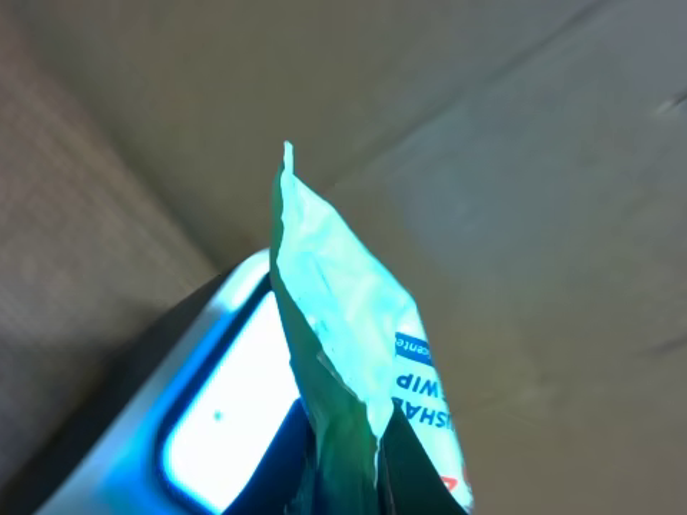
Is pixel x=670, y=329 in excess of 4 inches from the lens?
Yes.
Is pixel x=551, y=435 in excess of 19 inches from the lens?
No.
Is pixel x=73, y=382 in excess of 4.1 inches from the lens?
Yes.
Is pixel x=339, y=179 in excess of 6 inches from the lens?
Yes.
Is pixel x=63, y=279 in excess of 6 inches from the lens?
Yes.
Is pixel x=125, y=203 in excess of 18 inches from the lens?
No.
